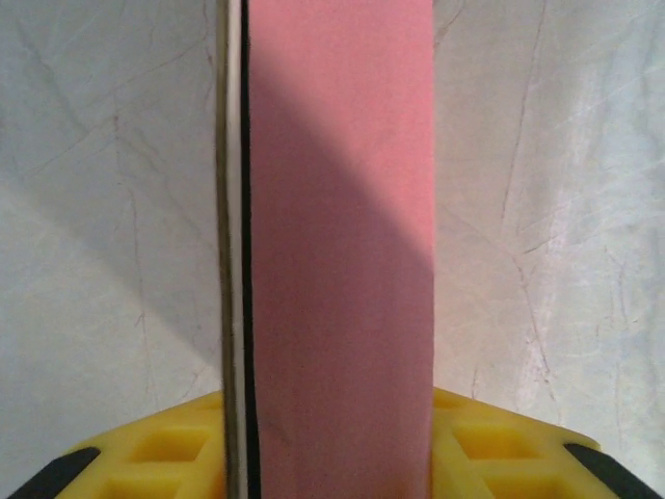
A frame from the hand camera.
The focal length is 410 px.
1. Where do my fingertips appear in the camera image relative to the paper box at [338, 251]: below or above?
below
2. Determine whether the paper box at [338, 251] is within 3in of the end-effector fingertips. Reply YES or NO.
YES
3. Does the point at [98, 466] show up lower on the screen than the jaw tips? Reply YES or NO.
YES
